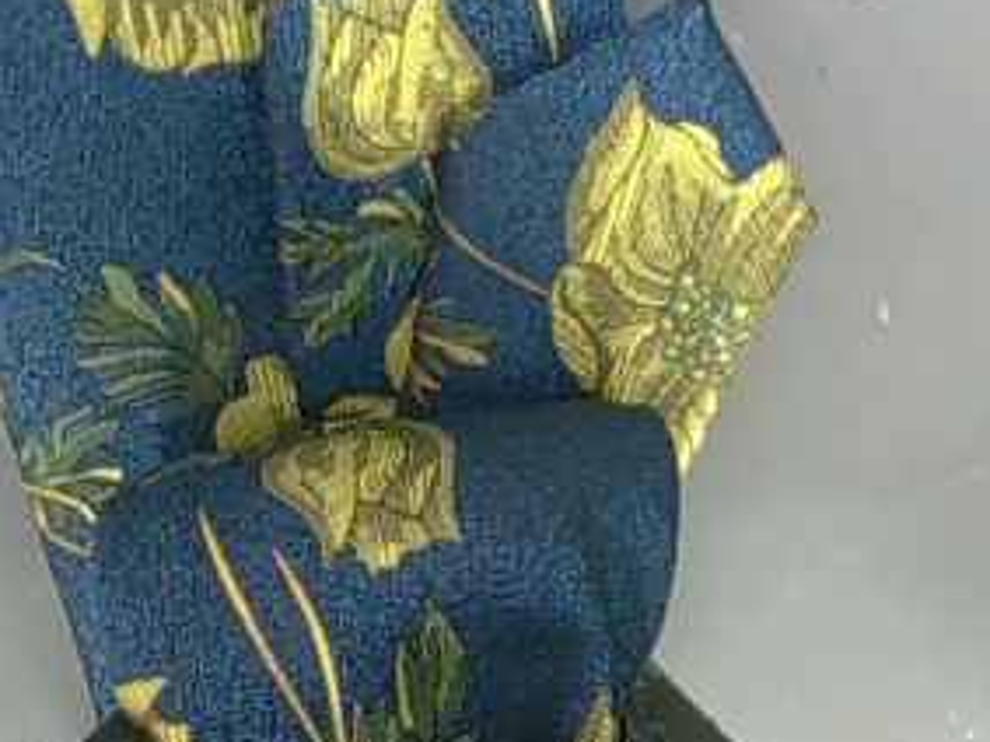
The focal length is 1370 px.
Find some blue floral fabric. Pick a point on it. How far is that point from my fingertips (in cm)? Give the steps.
Where the fingertips would meet: at (411, 665), depth ≈ 14.9 cm
Blue floral fabric: at (372, 257), depth ≈ 13.1 cm
Ahead = object depth - fingertip depth = 13.1 - 14.9 = -1.8 cm
Right of the fingertips ≈ -0.4 cm
Down from the fingertips ≈ -4.1 cm
Straight-line distance = √(ahead² + right² + down²) = √((-1.8)² + (-0.4)² + (-4.1)²) = 4.5 cm
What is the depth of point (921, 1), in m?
0.133
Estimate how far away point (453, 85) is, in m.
0.125
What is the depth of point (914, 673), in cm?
18.0
